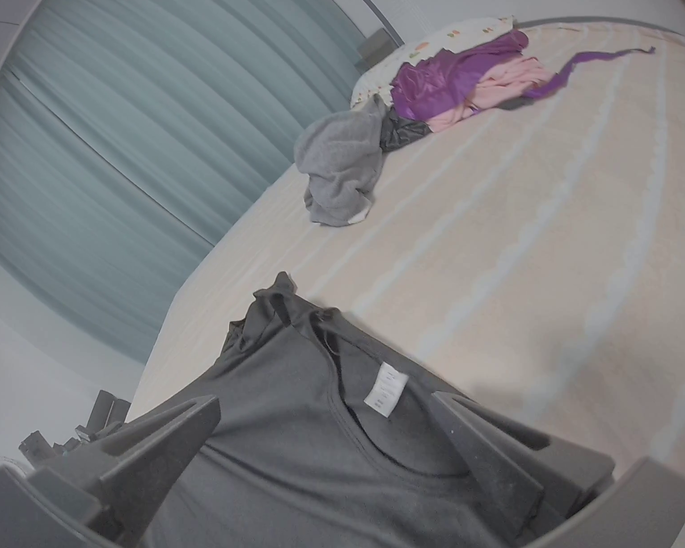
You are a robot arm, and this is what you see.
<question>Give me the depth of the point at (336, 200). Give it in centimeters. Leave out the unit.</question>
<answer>30.8</answer>
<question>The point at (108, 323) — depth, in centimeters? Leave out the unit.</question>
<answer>146.0</answer>
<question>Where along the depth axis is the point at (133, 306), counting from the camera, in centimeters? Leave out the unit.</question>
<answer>148.2</answer>
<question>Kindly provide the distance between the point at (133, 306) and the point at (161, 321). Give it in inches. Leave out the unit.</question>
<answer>10.8</answer>
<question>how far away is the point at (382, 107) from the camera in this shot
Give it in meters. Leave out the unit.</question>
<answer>0.402</answer>
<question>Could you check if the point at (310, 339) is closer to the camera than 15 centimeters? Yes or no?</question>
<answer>no</answer>
